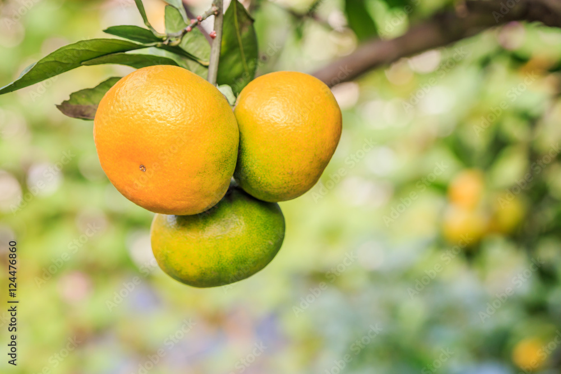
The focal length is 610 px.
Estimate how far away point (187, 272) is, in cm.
33.9
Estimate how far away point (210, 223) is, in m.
0.339
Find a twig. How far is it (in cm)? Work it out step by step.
Pixel: (194, 23)
Endpoints: (168, 40), (217, 7)
Apparent span = sqrt((217 - 168)^2 + (40 - 7)^2) = 59 px
True span ≈ 3.1 cm
Distance from the camera = focal length * true span / apparent span = 610 * 3.1 / 59 = 32.1 cm
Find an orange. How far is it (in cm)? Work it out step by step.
Pixel: (166, 139)
Endpoints: (123, 78), (214, 204)
Apparent span = sqrt((214 - 123)^2 + (204 - 78)^2) = 155 px
True span ≈ 7.4 cm
Distance from the camera = focal length * true span / apparent span = 610 * 7.4 / 155 = 29.1 cm
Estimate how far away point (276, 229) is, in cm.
35.5
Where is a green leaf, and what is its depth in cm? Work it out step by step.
Pixel: (131, 60)
Endpoints: (84, 61), (176, 62)
Apparent span = sqrt((176 - 84)^2 + (62 - 61)^2) = 92 px
True span ≈ 4.8 cm
Distance from the camera = focal length * true span / apparent span = 610 * 4.8 / 92 = 31.8 cm
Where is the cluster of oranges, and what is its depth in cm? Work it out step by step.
Pixel: (205, 156)
Endpoints: (104, 170), (331, 156)
Apparent span = sqrt((331 - 104)^2 + (170 - 156)^2) = 227 px
True span ≈ 11.7 cm
Distance from the camera = focal length * true span / apparent span = 610 * 11.7 / 227 = 31.4 cm
